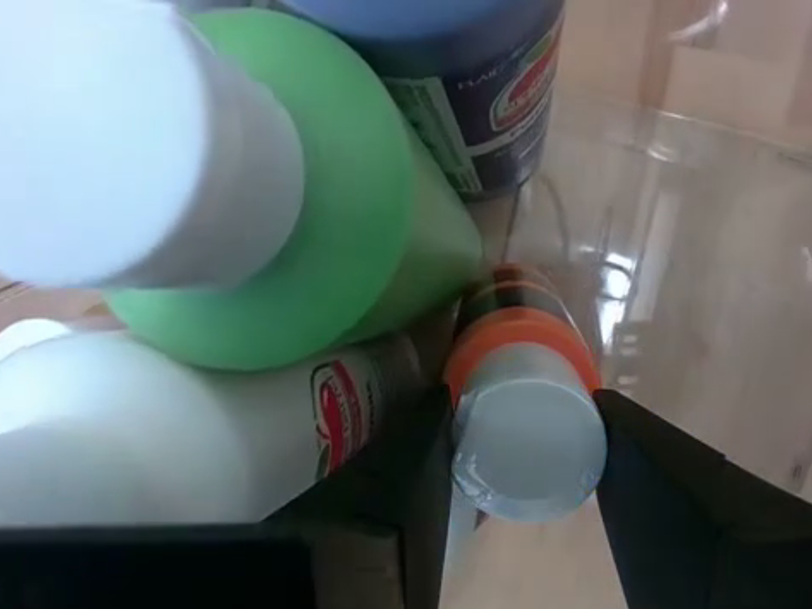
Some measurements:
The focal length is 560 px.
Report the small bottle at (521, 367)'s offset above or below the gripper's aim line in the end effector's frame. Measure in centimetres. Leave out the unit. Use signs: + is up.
+1.3

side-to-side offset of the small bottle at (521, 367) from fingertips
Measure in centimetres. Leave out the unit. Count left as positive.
+0.1

